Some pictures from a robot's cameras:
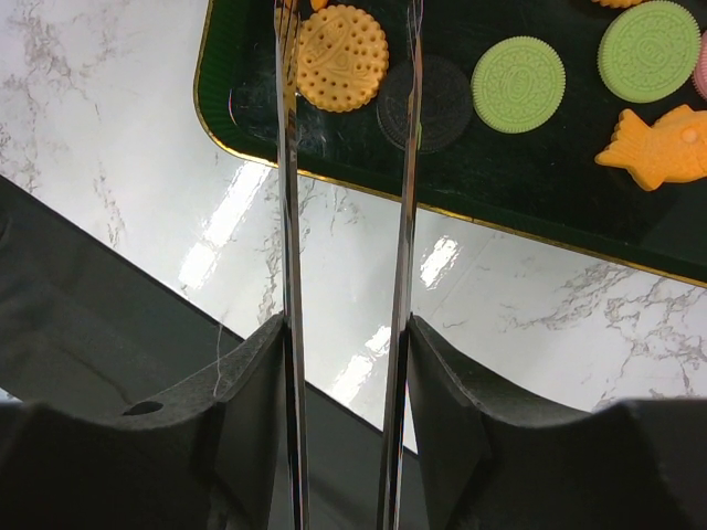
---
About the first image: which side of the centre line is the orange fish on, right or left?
right
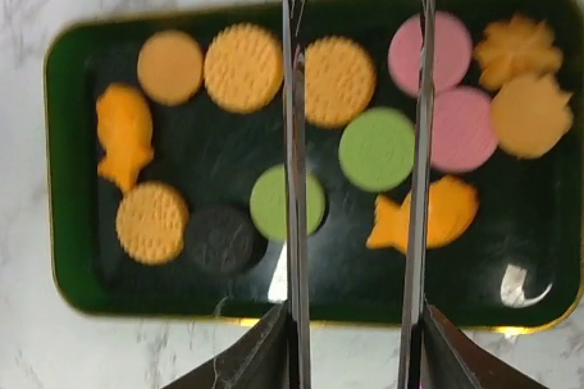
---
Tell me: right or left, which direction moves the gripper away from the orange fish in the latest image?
right
